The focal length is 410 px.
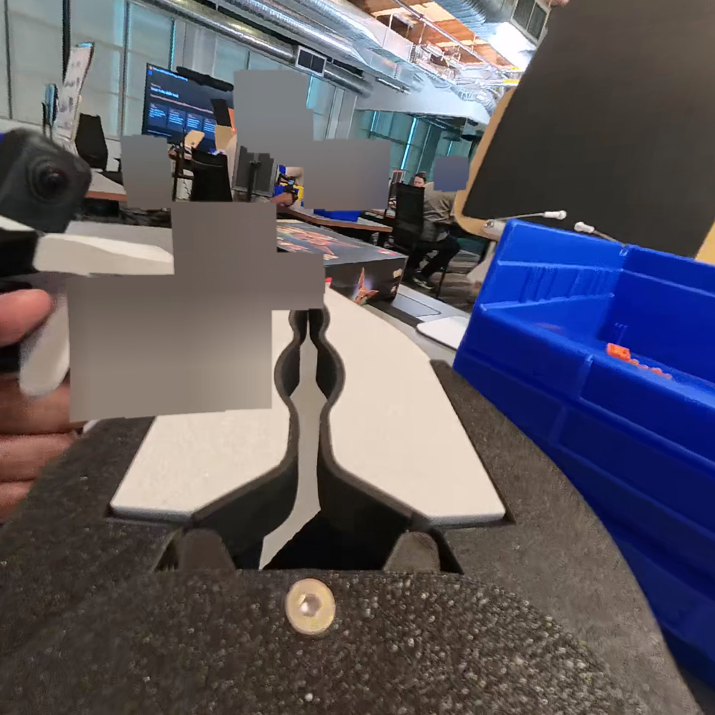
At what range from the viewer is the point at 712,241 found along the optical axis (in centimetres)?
50.3

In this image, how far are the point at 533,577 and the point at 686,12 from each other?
0.786 m

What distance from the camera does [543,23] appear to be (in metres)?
3.952

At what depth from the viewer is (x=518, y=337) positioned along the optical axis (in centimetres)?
23.7

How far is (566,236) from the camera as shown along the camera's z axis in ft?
0.999

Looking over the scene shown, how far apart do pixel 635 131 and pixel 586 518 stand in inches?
25.45

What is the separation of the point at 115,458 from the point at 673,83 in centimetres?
72.8

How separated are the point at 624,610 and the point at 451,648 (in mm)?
26

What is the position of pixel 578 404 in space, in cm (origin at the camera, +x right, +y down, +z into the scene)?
(10.7, 2.1, 22.1)

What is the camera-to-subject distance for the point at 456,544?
6.6 centimetres

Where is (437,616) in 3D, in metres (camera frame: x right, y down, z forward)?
(0.009, 0.030, 0.054)

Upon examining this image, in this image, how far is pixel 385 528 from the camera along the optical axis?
0.072m

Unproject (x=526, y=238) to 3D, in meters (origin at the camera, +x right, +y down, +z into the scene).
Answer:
(0.101, -0.074, 0.259)

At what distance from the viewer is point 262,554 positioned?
21.4 centimetres

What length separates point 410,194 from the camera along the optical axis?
13.266 ft

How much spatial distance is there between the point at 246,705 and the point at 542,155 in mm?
693

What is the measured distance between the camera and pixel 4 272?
137 mm

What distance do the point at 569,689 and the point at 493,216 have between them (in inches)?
25.59
